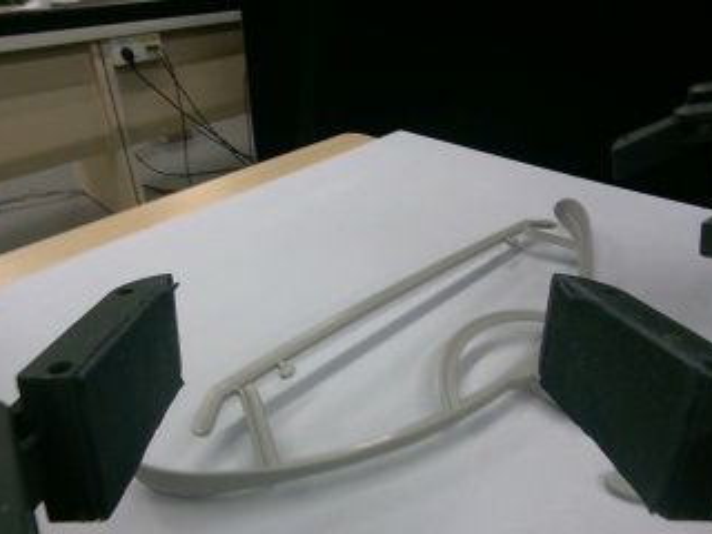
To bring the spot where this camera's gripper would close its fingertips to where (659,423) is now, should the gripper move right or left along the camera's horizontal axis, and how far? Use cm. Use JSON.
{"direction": "right", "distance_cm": 4.3}

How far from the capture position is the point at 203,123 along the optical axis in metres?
1.703

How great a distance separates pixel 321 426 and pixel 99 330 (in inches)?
8.47

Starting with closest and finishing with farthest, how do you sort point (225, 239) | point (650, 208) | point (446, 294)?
point (446, 294), point (225, 239), point (650, 208)

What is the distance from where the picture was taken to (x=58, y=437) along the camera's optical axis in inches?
2.51

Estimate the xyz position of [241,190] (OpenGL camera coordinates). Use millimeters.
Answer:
(-139, 92, -573)

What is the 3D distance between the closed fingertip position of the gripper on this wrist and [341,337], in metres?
0.225

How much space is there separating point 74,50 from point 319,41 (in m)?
0.722

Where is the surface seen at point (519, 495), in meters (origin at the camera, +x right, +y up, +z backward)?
(0.080, -0.112, -0.241)

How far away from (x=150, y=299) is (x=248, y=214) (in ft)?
1.345

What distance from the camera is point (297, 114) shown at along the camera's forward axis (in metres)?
1.484

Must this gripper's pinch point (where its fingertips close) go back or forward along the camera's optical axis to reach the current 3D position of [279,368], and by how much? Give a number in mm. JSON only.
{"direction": "forward", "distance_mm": 163}

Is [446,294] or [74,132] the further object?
[74,132]

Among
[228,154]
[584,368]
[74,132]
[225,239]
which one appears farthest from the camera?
[228,154]

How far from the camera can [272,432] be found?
0.267 meters

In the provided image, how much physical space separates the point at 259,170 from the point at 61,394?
586 mm

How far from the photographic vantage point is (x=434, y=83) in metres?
1.168

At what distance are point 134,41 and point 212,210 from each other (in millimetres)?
1270

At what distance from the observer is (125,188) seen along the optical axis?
1.652 metres

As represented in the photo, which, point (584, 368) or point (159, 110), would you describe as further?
point (159, 110)

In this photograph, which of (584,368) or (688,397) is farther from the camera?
(584,368)

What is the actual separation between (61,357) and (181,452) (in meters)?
0.213

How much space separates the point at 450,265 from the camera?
1.217 feet

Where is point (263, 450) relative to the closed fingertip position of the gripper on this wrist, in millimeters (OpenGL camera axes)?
(-49, -86, -130)

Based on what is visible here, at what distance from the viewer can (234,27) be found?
1.636 metres

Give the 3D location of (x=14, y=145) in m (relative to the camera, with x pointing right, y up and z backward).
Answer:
(-1.011, 0.359, -1.353)

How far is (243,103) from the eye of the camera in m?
1.786
